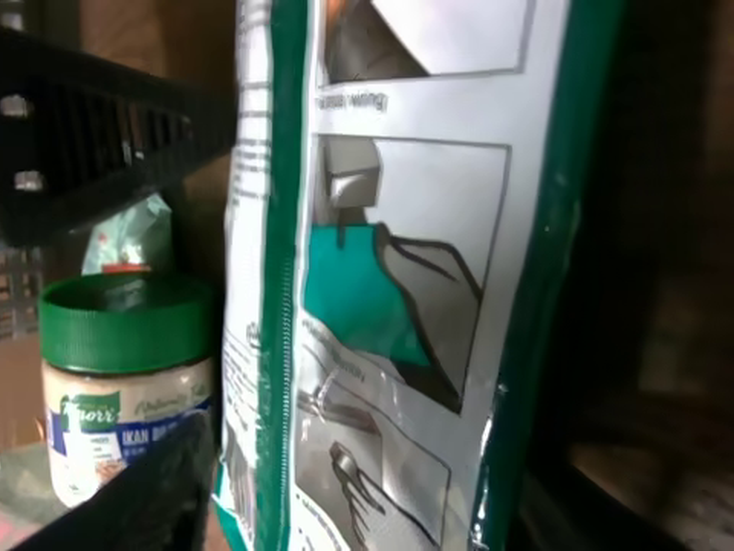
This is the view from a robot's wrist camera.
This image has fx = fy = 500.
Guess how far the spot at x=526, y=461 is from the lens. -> Depth: 7.4 centimeters.
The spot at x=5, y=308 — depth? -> The depth is 41.5 centimeters.
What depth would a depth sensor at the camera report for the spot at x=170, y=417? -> It's 18.1 centimeters away.
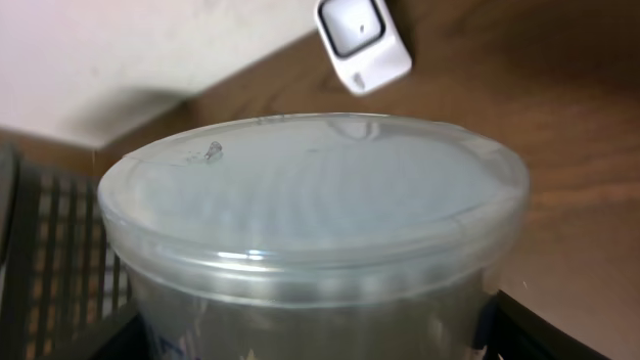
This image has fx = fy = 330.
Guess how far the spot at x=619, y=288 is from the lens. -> Depth: 30.4 centimeters.
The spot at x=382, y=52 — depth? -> The depth is 40.1 centimeters.
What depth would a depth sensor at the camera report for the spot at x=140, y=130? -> It's 77.5 centimeters away.
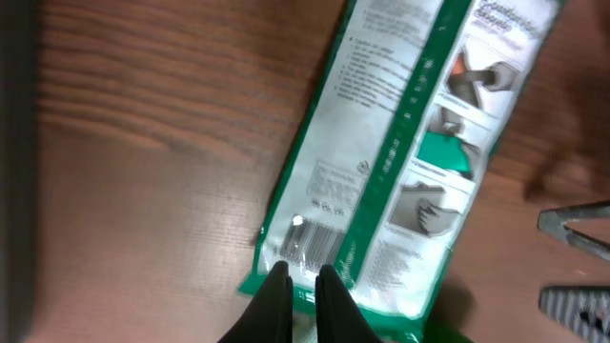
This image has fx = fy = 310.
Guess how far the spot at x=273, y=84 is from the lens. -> Depth: 21.0 centimeters.
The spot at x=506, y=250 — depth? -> The depth is 25.6 centimeters.
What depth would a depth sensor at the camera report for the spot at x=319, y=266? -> It's 20.7 centimeters away.
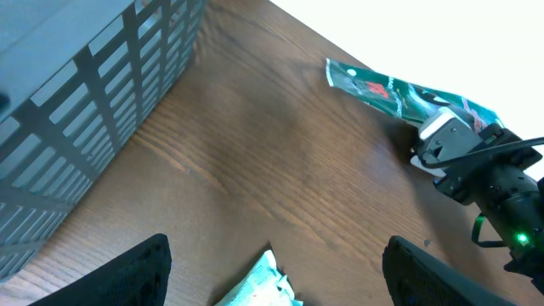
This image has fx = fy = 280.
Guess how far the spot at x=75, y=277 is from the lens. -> Depth: 29.5 centimeters.
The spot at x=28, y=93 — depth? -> The depth is 9.2 centimeters.
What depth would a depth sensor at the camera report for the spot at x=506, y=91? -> It's 47.0 centimeters away.
